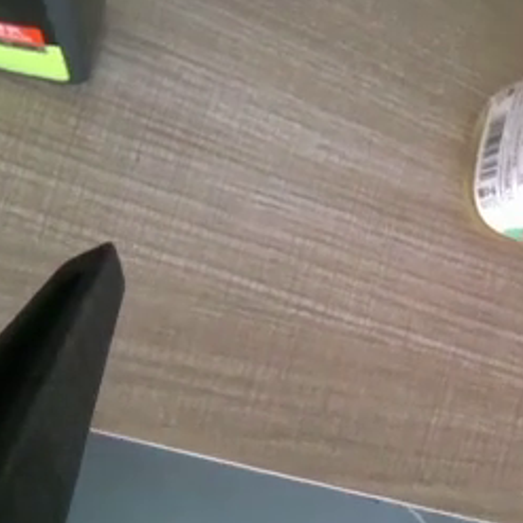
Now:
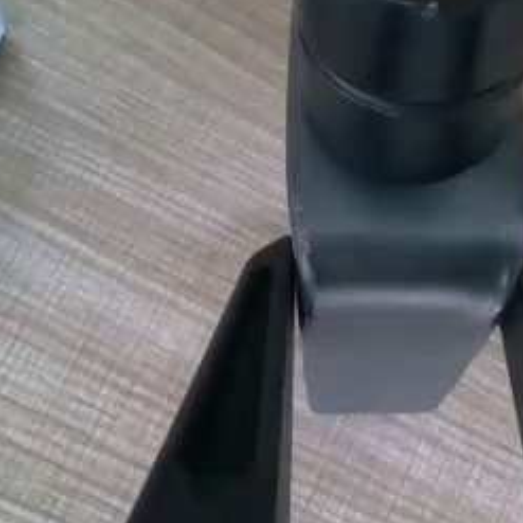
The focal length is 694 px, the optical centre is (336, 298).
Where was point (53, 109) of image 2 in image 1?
out of view
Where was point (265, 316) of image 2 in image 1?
on the gripper
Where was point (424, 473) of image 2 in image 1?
[170, 98]
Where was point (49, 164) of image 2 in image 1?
out of view
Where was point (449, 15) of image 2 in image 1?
moved
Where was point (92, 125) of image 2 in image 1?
out of view
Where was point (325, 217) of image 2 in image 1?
out of view
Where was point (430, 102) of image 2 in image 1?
out of view
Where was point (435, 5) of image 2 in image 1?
out of view
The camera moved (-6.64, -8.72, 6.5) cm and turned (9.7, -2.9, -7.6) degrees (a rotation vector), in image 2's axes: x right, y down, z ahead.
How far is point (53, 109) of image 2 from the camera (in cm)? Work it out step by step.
Match in image 1: out of view, so can't triangulate
Depth by eye ≈ 18.9 cm
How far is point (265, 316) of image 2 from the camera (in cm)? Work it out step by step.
Match in image 1: it moves with the camera, so can't triangulate
Depth by eye ≈ 9.9 cm
